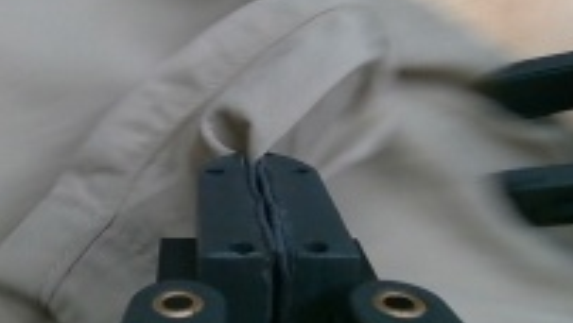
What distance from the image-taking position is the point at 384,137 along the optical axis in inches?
8.96

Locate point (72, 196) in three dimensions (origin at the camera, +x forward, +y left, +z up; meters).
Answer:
(0.159, 0.058, -0.010)

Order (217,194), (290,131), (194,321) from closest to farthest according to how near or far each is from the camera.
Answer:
(194,321)
(217,194)
(290,131)

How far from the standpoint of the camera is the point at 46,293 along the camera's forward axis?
0.495ft

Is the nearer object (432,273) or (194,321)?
(194,321)

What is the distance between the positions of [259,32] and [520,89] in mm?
114

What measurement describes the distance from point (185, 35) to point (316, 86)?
6.2 centimetres

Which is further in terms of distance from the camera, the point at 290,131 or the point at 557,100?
the point at 557,100

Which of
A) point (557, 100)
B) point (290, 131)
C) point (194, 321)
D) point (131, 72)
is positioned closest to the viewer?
point (194, 321)

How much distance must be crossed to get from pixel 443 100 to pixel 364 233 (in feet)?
0.239

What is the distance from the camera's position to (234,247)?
0.084 m

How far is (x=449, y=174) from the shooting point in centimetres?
23.0

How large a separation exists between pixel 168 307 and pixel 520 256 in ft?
0.578

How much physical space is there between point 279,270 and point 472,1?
0.262 m

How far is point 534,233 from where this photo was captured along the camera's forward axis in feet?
0.747

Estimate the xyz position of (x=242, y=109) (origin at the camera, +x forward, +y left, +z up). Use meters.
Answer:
(0.167, 0.012, 0.014)

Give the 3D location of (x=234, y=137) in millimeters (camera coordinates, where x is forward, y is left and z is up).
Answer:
(165, 15, 6)

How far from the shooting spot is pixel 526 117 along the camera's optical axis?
261mm

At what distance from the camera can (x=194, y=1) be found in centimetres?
23.0

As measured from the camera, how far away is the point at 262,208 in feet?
0.325

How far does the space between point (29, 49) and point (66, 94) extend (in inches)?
0.85

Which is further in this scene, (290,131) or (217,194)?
(290,131)

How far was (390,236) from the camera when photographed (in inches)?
8.45
